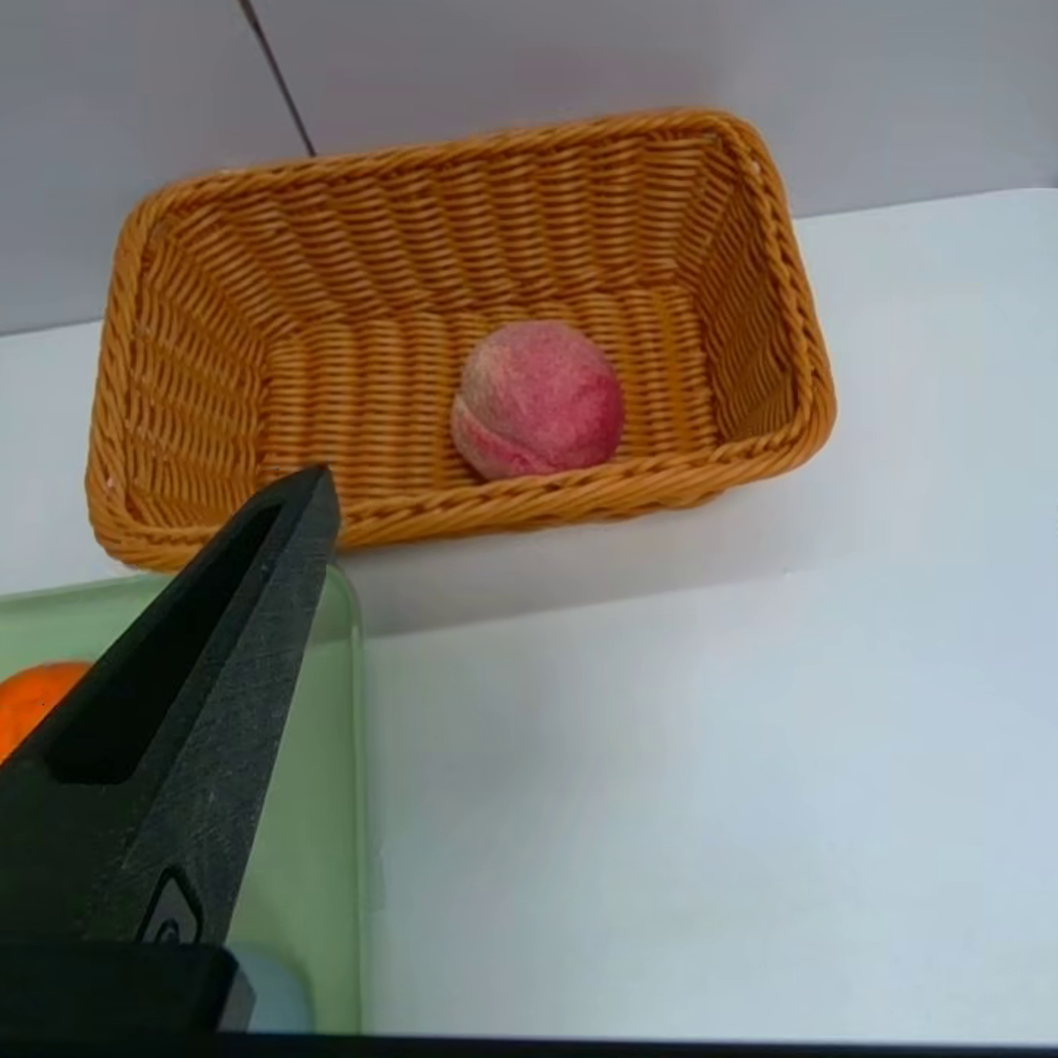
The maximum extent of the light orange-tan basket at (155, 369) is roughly 29.6 centimetres.
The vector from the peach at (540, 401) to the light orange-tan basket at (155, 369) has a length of 17.2 centimetres.
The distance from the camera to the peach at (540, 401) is 38.4 centimetres.
